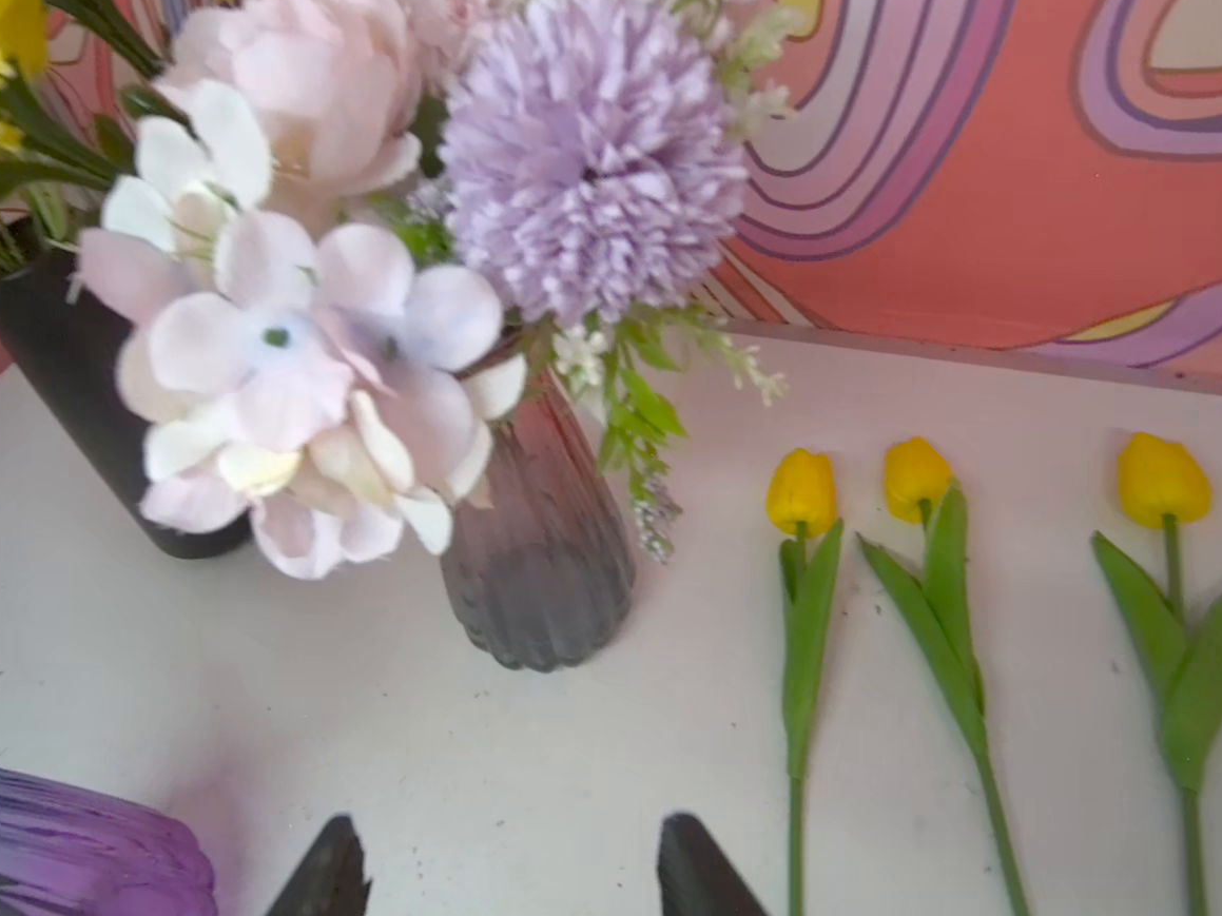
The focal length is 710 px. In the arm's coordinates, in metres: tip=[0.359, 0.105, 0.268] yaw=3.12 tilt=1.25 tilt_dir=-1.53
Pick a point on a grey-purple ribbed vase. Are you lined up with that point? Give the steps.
Grey-purple ribbed vase: pixel (538, 576)
Spot straight below the gripper: below the image
Error right in the image ≈ -0.020 m
Error up in the image ≈ 0.171 m
Image right, in the arm's axes = (cos(yaw), sin(yaw)) = (cos(3.12), sin(3.12)) = (-1.000, 0.022)
Image up, in the arm's axes = (-sin(yaw), cos(yaw)) = (-0.022, -1.000)
Move = error right × image right + error up × image up = -0.020 × (-1.000, 0.022) + 0.171 × (-0.022, -1.000) = (0.016, -0.171) m
New position = tip + move = (0.359, 0.105) + (0.016, -0.171) = (0.375, -0.066) m
Distance to move = √(0.016² + (-0.171)²) = 0.172 m
Lined up (within 0.02 m)? 0.172 ≥ 0.02, so no
